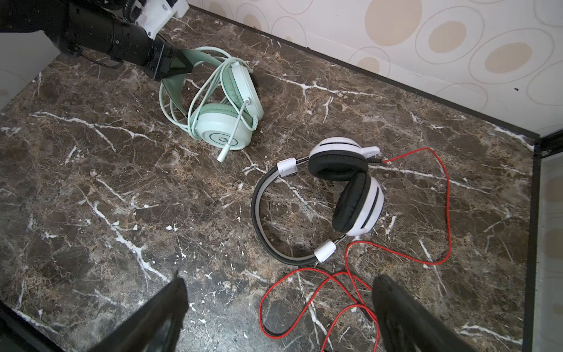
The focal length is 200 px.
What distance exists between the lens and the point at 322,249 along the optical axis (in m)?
0.31

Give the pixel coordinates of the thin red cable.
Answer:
[449,213]

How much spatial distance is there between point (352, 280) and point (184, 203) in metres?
0.33

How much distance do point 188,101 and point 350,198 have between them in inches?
15.87

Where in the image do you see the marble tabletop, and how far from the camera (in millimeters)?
(90, 188), 391 millimeters

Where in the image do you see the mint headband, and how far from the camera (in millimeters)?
(172, 91), 394 millimeters

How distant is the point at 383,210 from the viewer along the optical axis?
1.234ft

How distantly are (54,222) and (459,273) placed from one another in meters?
0.74

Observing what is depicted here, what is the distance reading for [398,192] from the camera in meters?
0.39

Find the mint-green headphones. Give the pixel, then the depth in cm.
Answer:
[225, 122], 34.0 cm

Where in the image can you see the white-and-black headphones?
[359, 207]

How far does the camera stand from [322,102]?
0.45 meters

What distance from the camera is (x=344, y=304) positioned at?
0.33 metres

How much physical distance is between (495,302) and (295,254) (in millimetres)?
336

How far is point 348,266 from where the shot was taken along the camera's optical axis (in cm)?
34.4

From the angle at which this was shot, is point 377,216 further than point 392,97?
No

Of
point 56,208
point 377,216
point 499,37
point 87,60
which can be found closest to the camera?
point 377,216

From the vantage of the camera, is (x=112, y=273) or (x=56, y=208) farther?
(x=56, y=208)

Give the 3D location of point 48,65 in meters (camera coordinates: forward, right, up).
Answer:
(0.487, -0.581, 0.259)

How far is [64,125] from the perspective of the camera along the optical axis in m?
0.43

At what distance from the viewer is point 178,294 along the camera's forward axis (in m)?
0.09

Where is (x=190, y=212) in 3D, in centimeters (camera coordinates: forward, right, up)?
(37.6, -17.2, -6.4)
